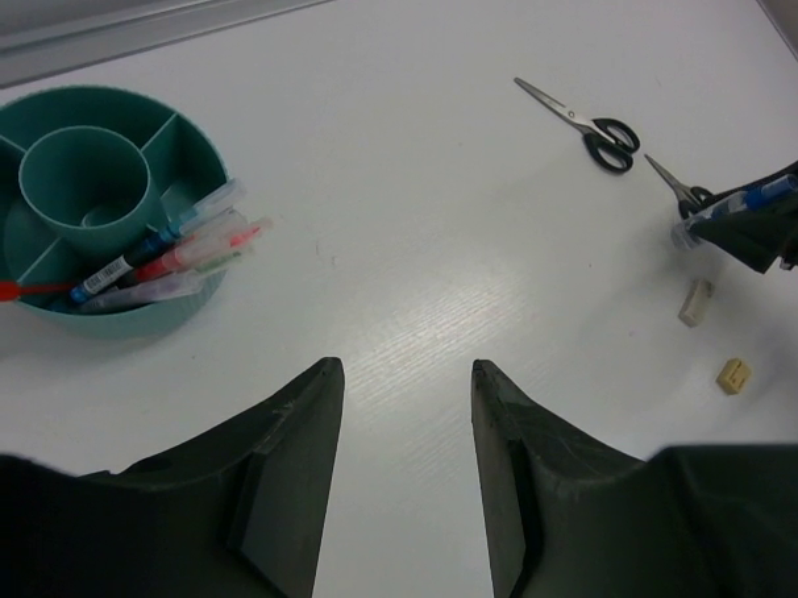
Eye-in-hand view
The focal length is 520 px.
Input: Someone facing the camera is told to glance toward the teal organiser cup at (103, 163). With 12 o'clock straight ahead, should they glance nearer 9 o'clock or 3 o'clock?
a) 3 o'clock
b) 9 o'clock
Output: a)
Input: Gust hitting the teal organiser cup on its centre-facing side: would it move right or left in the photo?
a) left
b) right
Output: a)
